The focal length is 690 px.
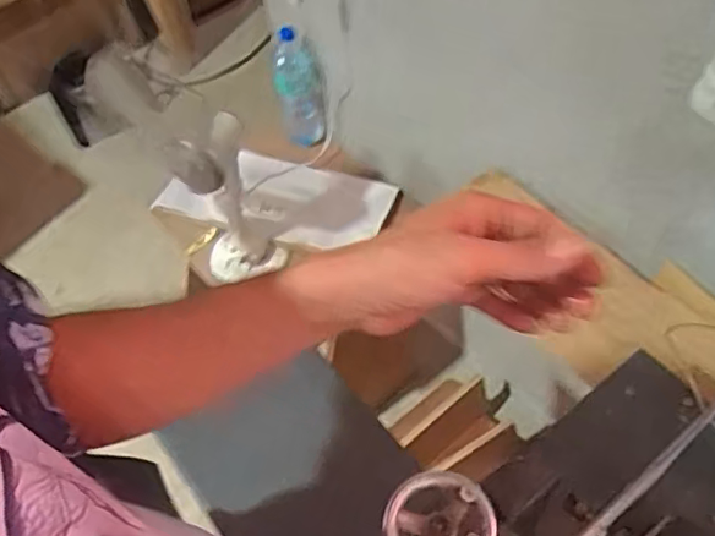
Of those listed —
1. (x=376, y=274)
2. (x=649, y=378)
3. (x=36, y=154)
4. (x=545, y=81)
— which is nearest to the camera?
(x=376, y=274)

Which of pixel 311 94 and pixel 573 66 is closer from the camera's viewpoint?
pixel 573 66

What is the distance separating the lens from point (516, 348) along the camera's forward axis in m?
1.526

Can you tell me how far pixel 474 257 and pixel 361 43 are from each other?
39.19 inches

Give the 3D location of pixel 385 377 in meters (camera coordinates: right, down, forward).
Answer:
(0.060, 0.240, 1.520)

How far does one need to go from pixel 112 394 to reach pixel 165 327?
0.050m

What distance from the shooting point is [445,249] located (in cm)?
37.5

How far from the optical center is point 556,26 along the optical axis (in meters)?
0.958

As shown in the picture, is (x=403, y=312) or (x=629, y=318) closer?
(x=403, y=312)

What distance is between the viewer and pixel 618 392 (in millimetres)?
739

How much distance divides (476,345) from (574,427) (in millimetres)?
830

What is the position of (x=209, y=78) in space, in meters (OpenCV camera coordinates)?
(-0.440, -0.565, 2.074)

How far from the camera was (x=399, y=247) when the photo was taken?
0.382 metres

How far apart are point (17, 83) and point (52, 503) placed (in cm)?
217.9

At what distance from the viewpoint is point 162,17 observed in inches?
81.18

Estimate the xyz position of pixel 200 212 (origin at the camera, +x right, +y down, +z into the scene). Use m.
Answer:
(-0.311, -0.110, 1.375)

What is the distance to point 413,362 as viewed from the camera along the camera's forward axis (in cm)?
155.0

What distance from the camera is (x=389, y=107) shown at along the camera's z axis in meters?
1.360

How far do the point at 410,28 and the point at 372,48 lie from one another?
0.365 feet

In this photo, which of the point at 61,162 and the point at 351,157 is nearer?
the point at 351,157

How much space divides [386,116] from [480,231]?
3.404 feet

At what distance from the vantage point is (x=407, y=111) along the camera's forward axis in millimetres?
1341

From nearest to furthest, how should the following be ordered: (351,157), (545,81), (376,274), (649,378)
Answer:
(376,274) < (649,378) < (545,81) < (351,157)
